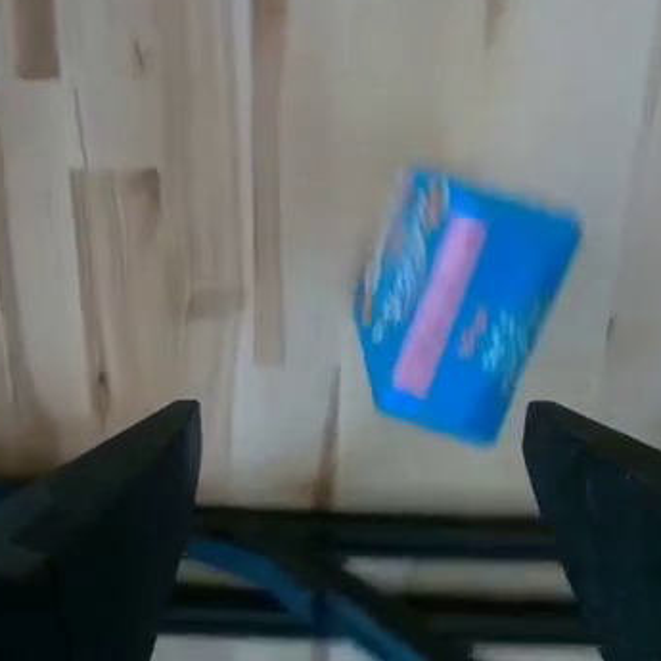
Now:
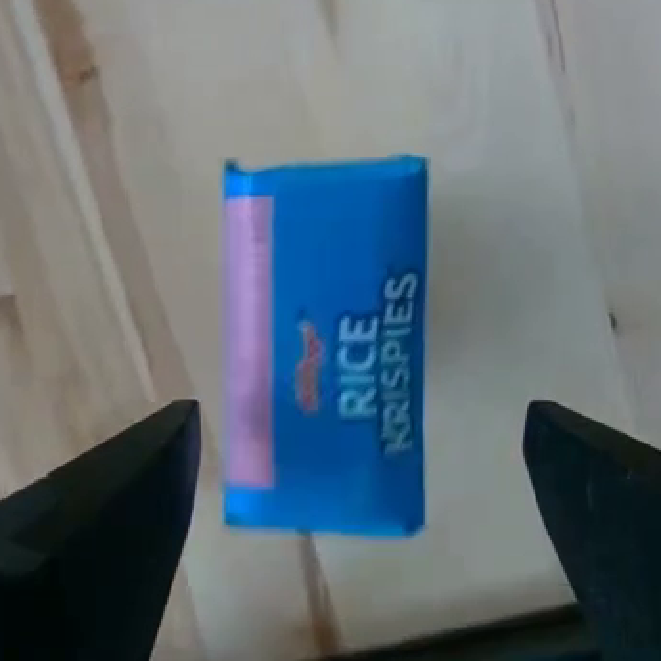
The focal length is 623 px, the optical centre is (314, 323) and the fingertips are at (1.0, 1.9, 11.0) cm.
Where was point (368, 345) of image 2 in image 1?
[510, 330]
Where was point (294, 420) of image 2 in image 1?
[451, 362]
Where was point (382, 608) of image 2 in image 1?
[375, 482]
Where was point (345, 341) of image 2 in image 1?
[500, 325]
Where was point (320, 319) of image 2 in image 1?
[490, 307]
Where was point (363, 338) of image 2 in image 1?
[508, 325]
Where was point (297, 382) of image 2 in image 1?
[463, 340]
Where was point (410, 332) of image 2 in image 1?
[531, 329]
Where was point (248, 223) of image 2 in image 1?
[465, 235]
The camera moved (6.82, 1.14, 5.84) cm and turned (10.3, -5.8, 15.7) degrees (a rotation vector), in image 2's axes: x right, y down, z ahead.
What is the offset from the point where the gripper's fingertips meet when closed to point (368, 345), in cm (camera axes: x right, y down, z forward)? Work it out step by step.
Same point in image 1: (510, 330)
Lens distortion: small
With the camera's turn undone = (510, 330) rotated by (-10.3, 5.8, -15.7) degrees = (594, 379)
Disparity in x = 594 - 368 = 226 px
Pixels from centre = 594 - 314 = 280 px
Depth = (focal length * move right - pixels from centre * move ahead) / disparity = (623 * 6.82 - 280 * 5.84) / 226 = (4248.86 - 1635.2) / 226 = 2613.66 / 226 = 11.6 cm
Right of the camera = (x - centre x) * depth / focal length = (368 - 314) * 11.6 / 623 = 1.0 cm
Down from the camera = (y - centre y) * depth / focal length = (345 - 323) * 11.6 / 623 = 0.4 cm
Offset = (right, down, depth) - fingertips = (1.0, 0.4, 11.6) - (1.0, 1.9, 11.0) = (0.0, -1.5, 0.6) cm
Between the fingers? maybe
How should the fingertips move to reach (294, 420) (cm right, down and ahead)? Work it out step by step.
Same point in image 1: (451, 362)
Lens distortion: small
With the camera's turn undone = (451, 362) rotated by (-10.3, 5.8, -15.7) degrees = (544, 428)
Disparity in x = 544 - 294 = 250 px
Pixels from centre = 544 - 314 = 230 px
Depth = (focal length * move right - pixels from centre * move ahead) / disparity = (623 * 6.82 - 230 * 5.84) / 250 = (4248.86 - 1343.2) / 250 = 2905.66 / 250 = 11.6 cm
Right of the camera = (x - centre x) * depth / focal length = (294 - 314) * 11.6 / 623 = -0.4 cm
Down from the camera = (y - centre y) * depth / focal length = (420 - 323) * 11.6 / 623 = 1.8 cm
Offset = (right, down, depth) - fingertips = (-0.4, 1.8, 11.6) - (1.0, 1.9, 11.0) = (-1.4, -0.1, 0.6) cm
Between the fingers? maybe
